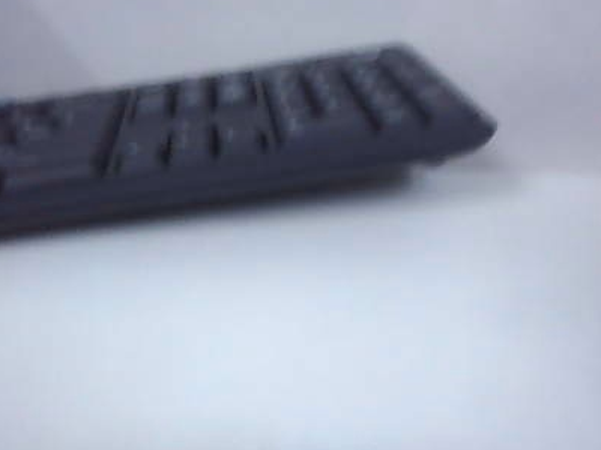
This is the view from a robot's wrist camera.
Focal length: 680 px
Q: The surface at (x=151, y=60) or the surface at (x=196, y=119): which one is nearer the camera?
A: The surface at (x=196, y=119).
Q: What depth would a depth sensor at the camera report for the surface at (x=155, y=234)? A rough figure will do.
A: Around 27 cm.
Q: depth of the surface at (x=81, y=147)
A rough figure will do.
A: Around 28 cm.
Q: How much distance separates the camera from the surface at (x=471, y=326)? A rough figure will do.
A: Around 23 cm.
Q: The surface at (x=368, y=348) or the surface at (x=158, y=249), which one's closer?
A: The surface at (x=368, y=348).
Q: Can you measure the surface at (x=471, y=326) to the surface at (x=158, y=249)? A rough figure will do.
A: Around 12 cm.
